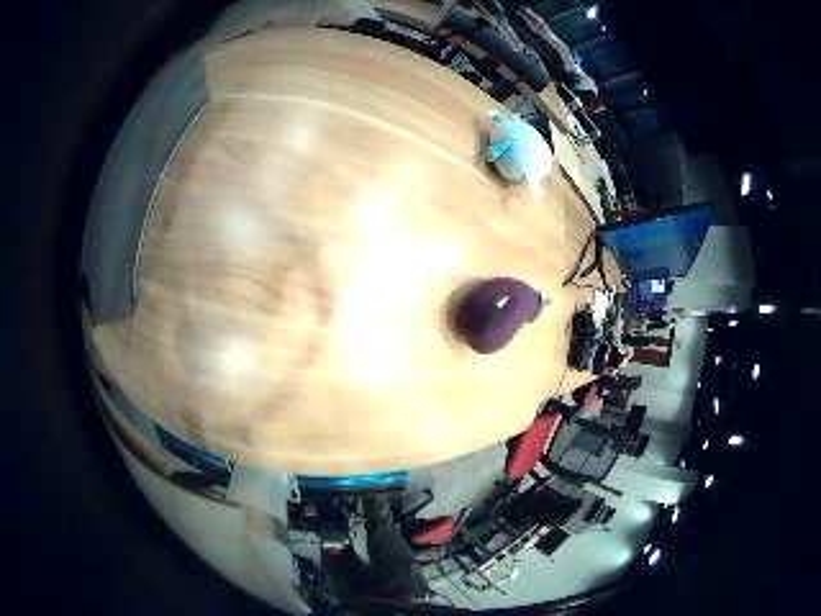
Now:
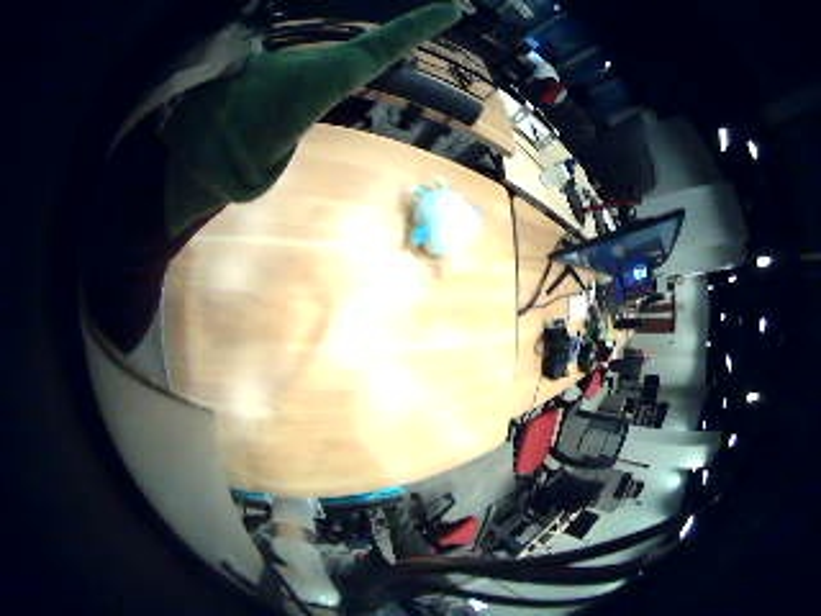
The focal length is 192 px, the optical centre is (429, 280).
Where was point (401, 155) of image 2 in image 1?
[475, 95]
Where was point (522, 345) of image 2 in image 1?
[554, 322]
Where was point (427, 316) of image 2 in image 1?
[489, 243]
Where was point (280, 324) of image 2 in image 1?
[318, 195]
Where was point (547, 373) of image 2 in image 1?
[574, 360]
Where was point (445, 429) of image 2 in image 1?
[483, 395]
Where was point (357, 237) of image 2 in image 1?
[431, 137]
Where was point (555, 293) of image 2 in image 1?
[586, 280]
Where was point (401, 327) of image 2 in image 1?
[463, 244]
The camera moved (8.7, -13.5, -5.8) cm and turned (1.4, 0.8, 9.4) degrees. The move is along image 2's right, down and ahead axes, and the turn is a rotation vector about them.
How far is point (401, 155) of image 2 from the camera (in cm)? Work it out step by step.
Same point in image 1: (475, 95)
Lens distortion: too large to triangulate
Depth by eye ≈ 37.1 cm
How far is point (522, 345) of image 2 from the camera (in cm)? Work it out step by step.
Same point in image 1: (554, 322)
Lens distortion: too large to triangulate
Depth by eye ≈ 54.6 cm
